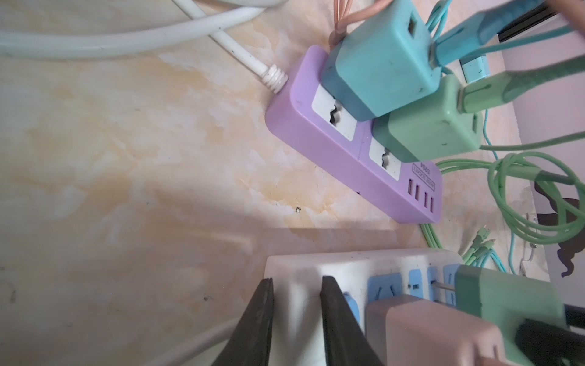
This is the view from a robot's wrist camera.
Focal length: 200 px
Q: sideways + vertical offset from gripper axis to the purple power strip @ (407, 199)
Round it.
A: right: 8 centimetres, up: 1 centimetre
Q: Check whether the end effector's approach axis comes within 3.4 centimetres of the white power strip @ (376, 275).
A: nope
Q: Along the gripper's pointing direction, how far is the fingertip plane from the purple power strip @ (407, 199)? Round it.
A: around 6 centimetres
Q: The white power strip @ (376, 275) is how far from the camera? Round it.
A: around 12 centimetres
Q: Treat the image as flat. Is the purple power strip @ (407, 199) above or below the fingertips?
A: above
